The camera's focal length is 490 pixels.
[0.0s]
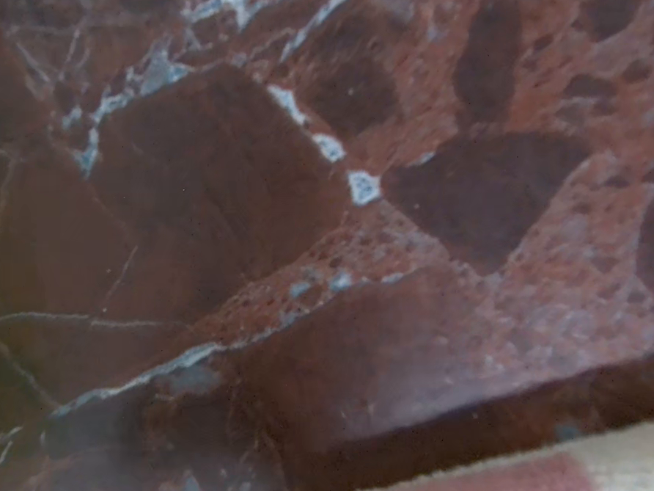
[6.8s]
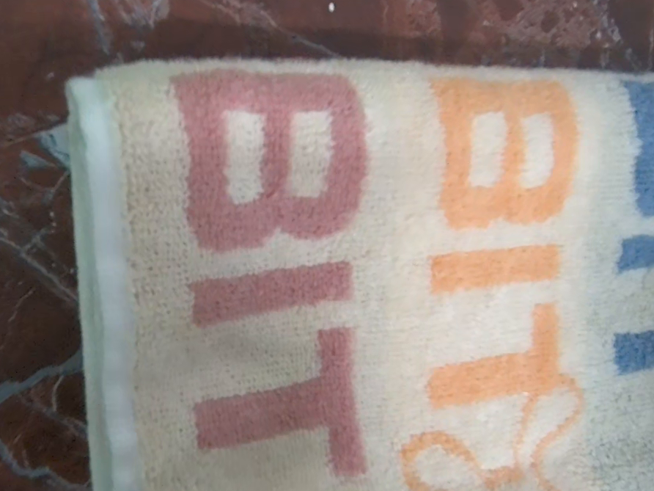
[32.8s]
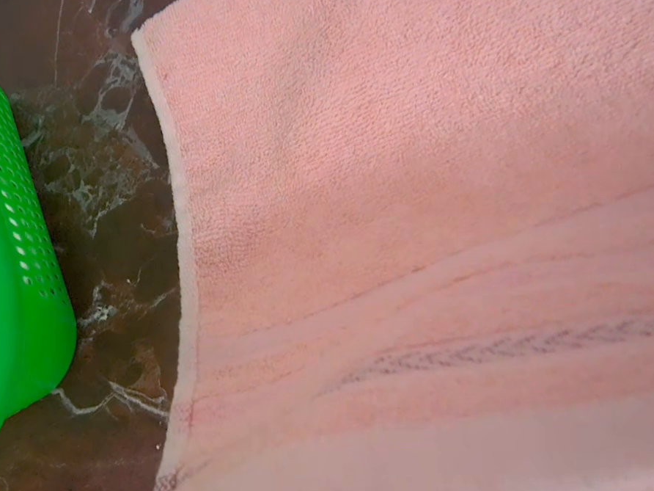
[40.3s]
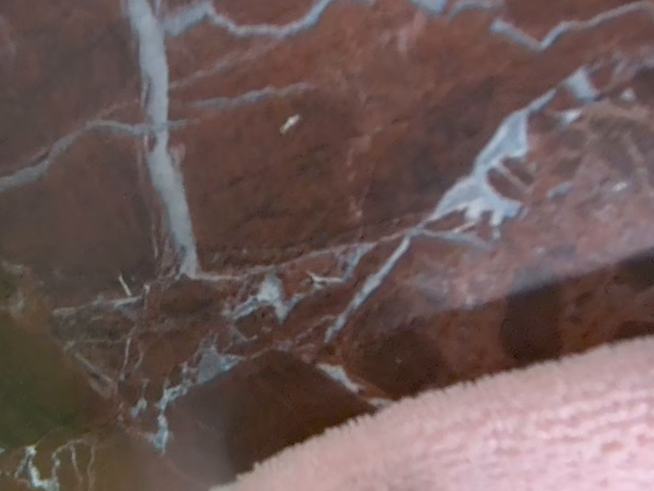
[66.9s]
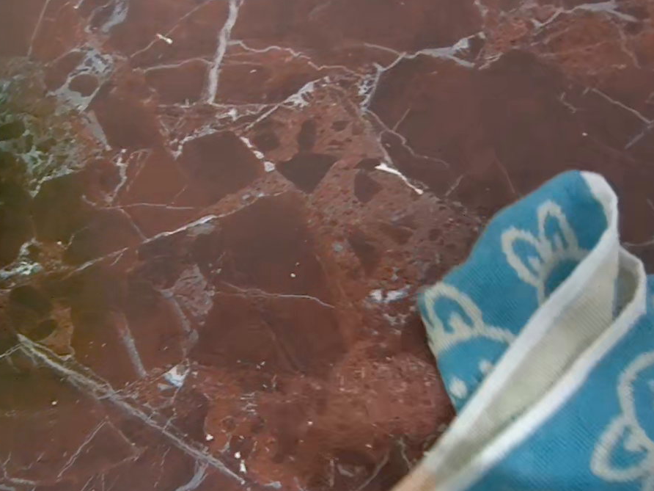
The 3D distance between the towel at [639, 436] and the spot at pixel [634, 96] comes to 172 mm.
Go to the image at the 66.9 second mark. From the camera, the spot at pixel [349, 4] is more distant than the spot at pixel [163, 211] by 58 mm.
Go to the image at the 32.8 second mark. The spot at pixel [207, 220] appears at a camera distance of 251 mm.
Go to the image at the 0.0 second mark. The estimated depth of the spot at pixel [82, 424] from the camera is 100 mm.
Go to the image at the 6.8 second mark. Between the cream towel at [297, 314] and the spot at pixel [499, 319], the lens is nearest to the cream towel at [297, 314].
